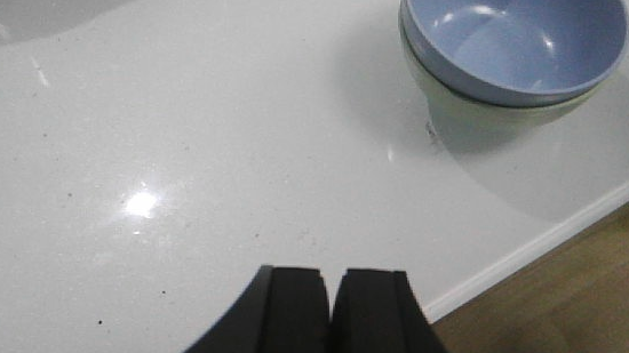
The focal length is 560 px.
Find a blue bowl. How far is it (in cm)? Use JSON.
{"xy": [514, 18], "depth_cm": 38.3}
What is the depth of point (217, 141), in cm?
37.5
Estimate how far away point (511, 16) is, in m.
0.383
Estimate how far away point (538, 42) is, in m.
0.377
